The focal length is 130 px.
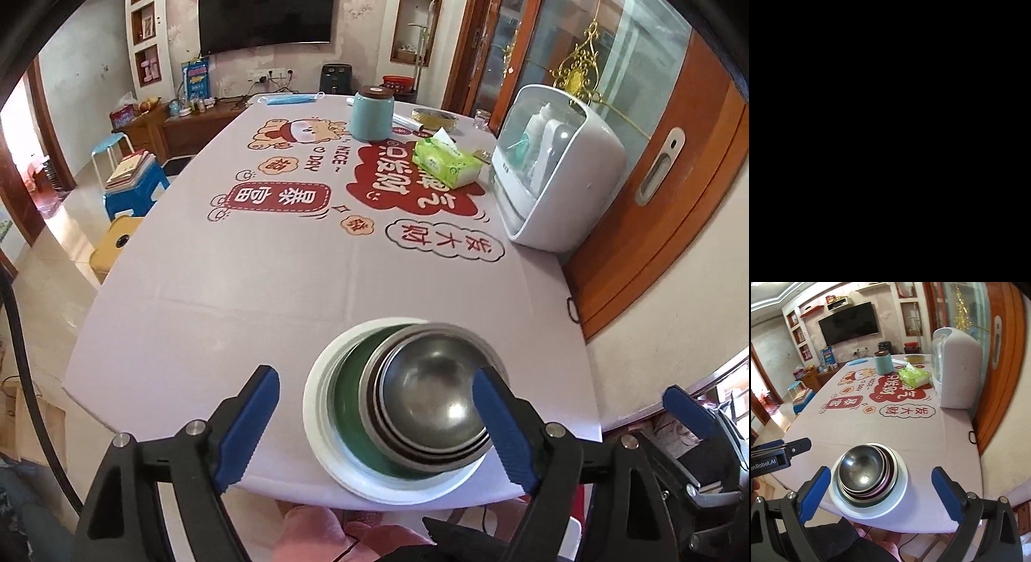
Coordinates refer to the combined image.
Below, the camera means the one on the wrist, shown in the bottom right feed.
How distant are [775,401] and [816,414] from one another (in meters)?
3.631

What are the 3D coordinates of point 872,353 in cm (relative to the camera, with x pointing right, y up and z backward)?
(-33.0, 128.0, -219.1)

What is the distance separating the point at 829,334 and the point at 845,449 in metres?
2.520

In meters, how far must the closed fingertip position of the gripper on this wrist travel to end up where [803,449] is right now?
0.105

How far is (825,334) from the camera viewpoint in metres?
1.907

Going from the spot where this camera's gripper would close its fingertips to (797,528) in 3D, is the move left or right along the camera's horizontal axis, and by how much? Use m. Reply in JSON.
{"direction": "left", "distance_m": 0.040}

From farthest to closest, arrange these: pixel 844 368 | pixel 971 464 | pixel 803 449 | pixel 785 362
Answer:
pixel 785 362 > pixel 844 368 > pixel 971 464 > pixel 803 449

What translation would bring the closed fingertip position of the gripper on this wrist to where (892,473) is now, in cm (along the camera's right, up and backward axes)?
(1.4, -6.2, -13.4)

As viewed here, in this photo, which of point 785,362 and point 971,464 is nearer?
point 971,464

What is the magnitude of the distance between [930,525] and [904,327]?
2.286 metres

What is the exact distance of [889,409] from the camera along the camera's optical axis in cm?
52.5

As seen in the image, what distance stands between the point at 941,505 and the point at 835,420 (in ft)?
1.650

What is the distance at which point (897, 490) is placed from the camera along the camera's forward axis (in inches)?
11.37

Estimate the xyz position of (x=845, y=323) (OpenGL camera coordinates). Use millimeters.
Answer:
(-741, 1770, -1745)

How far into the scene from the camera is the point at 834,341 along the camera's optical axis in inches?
79.52

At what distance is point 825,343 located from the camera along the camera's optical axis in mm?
2065

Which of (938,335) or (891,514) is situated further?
(938,335)

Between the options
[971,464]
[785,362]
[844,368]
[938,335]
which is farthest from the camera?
[785,362]

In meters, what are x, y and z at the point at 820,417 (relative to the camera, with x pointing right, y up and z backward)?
(-0.339, 0.024, -0.572)

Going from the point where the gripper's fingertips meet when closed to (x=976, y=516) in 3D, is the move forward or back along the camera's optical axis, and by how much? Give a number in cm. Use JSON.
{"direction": "back", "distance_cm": 7.5}

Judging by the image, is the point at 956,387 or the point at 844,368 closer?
the point at 956,387

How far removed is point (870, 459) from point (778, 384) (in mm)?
3943

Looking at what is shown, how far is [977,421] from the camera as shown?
1.326 ft

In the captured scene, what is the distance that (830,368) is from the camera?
2251 mm

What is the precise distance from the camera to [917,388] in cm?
60.6

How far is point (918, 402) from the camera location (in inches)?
21.06

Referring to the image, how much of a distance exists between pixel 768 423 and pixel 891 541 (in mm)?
3505
